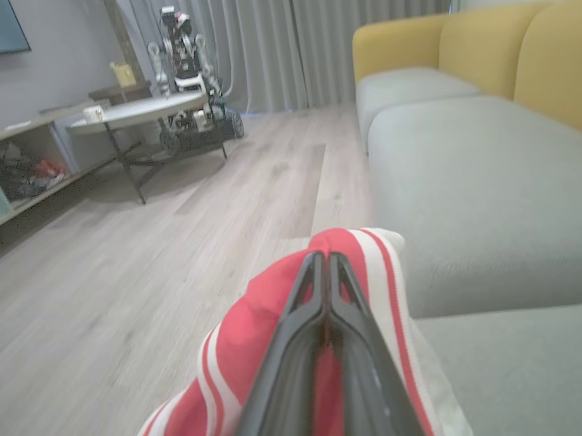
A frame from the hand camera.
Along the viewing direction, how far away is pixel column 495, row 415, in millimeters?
Looks like 259 millimeters.
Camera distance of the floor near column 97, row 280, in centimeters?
Close to 130.6 centimeters.
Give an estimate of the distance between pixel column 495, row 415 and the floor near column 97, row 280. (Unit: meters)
Roughly 1.385 meters in a straight line.
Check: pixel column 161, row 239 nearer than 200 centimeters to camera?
Yes.
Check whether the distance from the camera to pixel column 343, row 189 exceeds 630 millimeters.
Yes.
